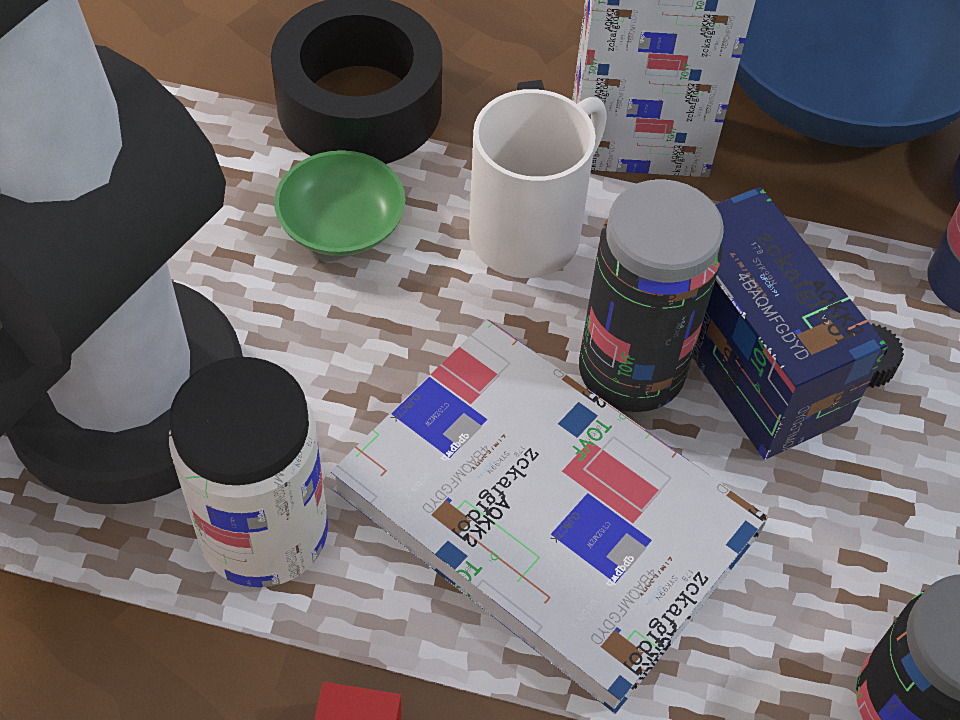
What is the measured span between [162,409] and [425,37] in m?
0.323

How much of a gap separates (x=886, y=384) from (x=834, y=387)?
0.089 metres

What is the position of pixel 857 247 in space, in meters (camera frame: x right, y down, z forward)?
(0.248, -0.074, 0.905)

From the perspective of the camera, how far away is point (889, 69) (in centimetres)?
99.1

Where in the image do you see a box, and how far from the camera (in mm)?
[781, 332], 764 mm

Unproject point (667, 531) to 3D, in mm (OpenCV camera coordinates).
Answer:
(104, 95, 762)

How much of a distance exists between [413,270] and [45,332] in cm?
30.0

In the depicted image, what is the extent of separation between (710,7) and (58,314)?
421 millimetres

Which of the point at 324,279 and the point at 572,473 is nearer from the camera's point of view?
the point at 572,473

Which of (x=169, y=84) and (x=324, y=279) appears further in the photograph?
(x=169, y=84)

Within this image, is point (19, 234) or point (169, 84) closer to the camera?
point (19, 234)

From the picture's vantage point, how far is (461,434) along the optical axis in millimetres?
792

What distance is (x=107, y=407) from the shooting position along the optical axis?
29.43 inches

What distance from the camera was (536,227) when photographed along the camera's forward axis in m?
0.838

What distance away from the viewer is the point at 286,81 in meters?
0.903

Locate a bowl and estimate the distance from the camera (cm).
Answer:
(339,202), 90.5 cm

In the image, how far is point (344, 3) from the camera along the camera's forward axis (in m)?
0.944

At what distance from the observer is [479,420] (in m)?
0.797

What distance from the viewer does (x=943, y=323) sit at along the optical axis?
0.874m
